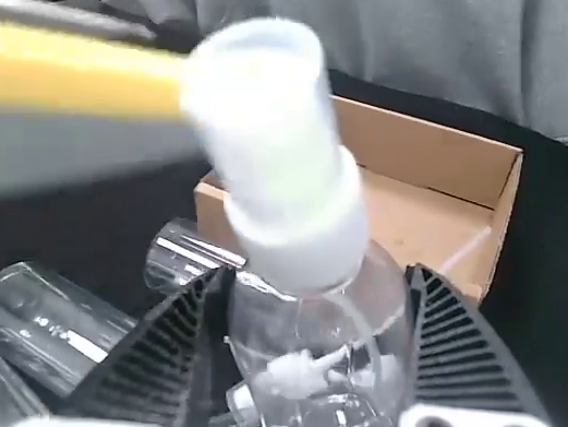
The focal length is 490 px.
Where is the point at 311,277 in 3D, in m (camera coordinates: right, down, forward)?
(0.005, 0.013, 0.098)

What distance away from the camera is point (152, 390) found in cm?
8.9

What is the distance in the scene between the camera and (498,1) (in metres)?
0.393

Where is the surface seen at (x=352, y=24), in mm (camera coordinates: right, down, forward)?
(68, -186, 478)

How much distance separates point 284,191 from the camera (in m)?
0.082

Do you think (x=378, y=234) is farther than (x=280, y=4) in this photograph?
No

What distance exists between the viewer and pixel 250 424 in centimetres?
21.0

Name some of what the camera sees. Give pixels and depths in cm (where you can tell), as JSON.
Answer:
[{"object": "white cap", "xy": [269, 120], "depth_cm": 7.2}, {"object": "clear bottle", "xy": [313, 329]}]

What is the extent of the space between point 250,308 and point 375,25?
0.418m

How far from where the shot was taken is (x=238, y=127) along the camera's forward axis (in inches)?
2.82

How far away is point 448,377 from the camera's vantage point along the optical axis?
8.8 cm

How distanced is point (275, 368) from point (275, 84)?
66mm

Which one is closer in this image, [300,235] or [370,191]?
[300,235]

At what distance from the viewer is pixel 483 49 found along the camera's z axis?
1.400 ft

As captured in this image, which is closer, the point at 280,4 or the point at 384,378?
the point at 384,378

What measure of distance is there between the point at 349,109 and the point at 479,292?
19.3 cm

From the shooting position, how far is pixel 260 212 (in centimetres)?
8.5

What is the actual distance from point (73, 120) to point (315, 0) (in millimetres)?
250
